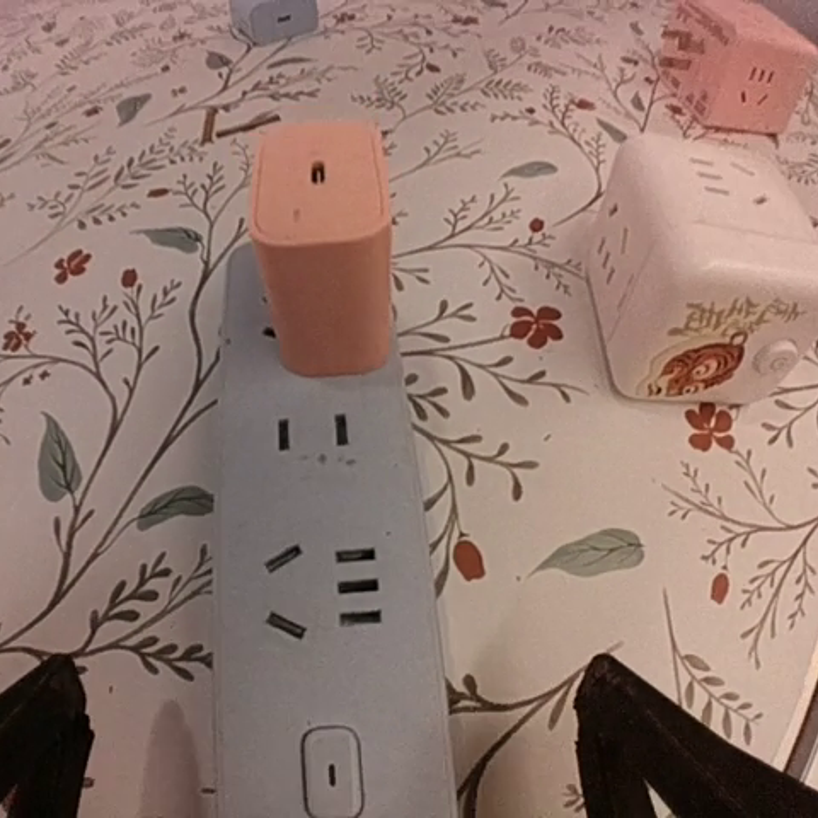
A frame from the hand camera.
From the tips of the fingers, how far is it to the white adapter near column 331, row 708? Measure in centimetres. I'd put it at 0.5 centimetres.
